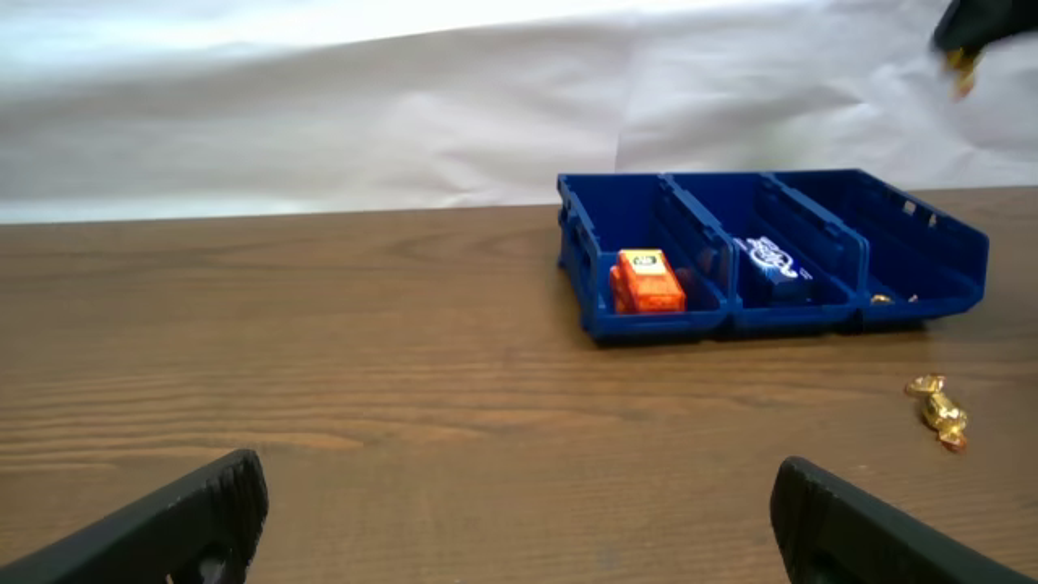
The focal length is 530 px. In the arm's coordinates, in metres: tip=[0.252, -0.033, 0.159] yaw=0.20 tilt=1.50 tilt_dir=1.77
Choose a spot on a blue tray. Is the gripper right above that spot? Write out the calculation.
Blue tray: at (860, 242)
Going straight down, the gripper lands: below the image
Gap right in the image ≈ 0.236 m
Gap up in the image ≈ 0.291 m
Image right, in the arm's axes = (cos(yaw), sin(yaw)) = (cos(0.20), sin(0.20)) = (0.980, 0.199)
Image up, in the arm's axes = (-sin(yaw), cos(yaw)) = (-0.199, 0.980)
Move = gap right × image right + gap up × image up = 0.236 × (0.980, 0.199) + 0.291 × (-0.199, 0.980) = (0.173, 0.332) m
New position = tip + move = (0.252, -0.033) + (0.173, 0.332) = (0.425, 0.299) m
Length of the move = √(0.173² + 0.332²) = 0.374 m
Lined up (within 0.02 m)? 0.374 ≥ 0.02, so no
